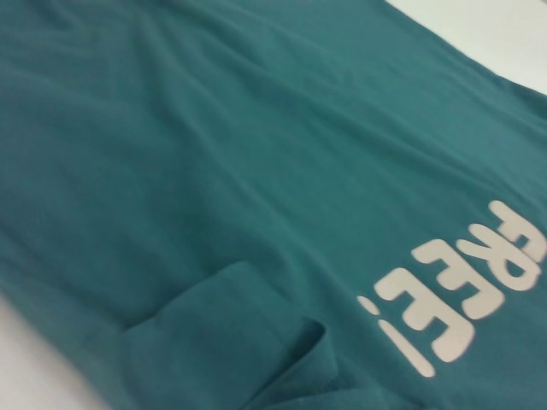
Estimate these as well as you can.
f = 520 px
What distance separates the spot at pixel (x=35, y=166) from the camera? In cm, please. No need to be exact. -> It's about 28 cm away.
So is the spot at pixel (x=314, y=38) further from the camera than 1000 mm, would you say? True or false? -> false
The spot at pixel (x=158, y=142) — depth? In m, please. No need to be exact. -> It's roughly 0.32 m from the lens.
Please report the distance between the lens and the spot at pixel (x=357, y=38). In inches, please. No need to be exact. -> The camera is 19 in from the spot at pixel (x=357, y=38).
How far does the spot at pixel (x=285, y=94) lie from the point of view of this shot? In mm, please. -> Around 392 mm.
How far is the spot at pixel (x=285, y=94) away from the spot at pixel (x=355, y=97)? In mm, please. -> approx 62 mm
